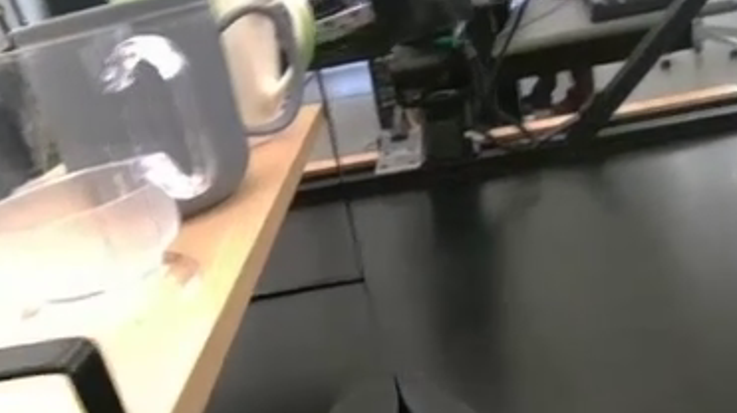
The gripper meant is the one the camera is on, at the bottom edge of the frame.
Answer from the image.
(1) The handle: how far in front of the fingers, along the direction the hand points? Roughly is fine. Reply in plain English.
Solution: That'd be 25 cm.
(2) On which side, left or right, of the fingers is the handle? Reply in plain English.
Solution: Easy: left.
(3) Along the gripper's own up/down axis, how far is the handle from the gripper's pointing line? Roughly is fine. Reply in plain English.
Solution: Target offset 8 cm up.
